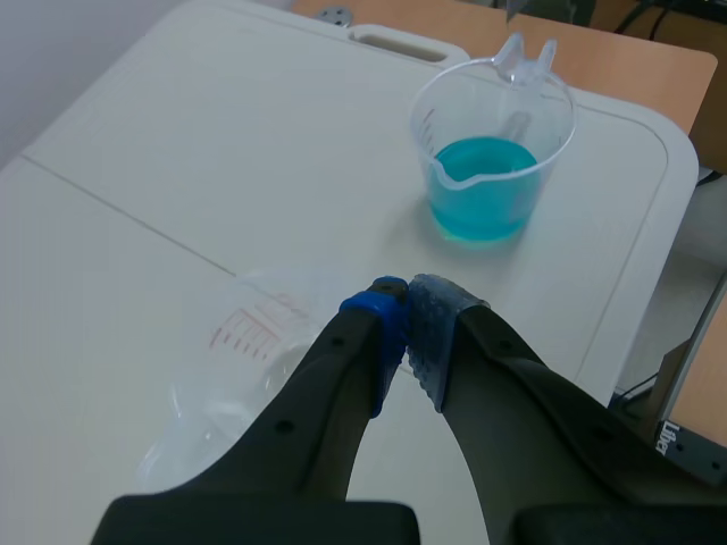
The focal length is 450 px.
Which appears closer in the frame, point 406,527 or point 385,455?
point 406,527

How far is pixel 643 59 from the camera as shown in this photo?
2.111 ft

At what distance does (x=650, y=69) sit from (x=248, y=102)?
0.578 meters

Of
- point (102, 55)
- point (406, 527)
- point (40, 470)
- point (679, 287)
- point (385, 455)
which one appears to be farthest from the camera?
point (679, 287)

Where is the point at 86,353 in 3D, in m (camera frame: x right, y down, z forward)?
(-0.206, 0.053, 0.325)

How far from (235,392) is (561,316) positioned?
8.50 inches

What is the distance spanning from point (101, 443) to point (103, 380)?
0.142 ft

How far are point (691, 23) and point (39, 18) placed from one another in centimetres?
93.7

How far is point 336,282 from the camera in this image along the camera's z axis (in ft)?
1.043

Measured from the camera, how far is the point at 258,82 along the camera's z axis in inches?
16.79

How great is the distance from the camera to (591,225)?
0.999 feet

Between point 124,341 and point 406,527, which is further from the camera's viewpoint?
point 124,341

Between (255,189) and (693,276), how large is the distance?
1092 mm

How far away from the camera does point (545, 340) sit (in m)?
0.275

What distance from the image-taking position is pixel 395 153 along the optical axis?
0.362 metres

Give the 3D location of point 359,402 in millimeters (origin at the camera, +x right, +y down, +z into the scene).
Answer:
(-2, 26, 95)

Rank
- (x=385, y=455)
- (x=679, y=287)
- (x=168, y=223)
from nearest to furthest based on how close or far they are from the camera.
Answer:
(x=385, y=455) → (x=168, y=223) → (x=679, y=287)

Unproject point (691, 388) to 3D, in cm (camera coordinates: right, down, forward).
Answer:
(32.5, 10.7, 44.2)

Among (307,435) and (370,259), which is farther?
(370,259)

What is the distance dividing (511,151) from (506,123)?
20mm

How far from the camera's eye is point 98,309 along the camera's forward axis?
13.38 inches

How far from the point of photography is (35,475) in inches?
11.40

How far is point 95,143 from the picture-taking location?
421mm
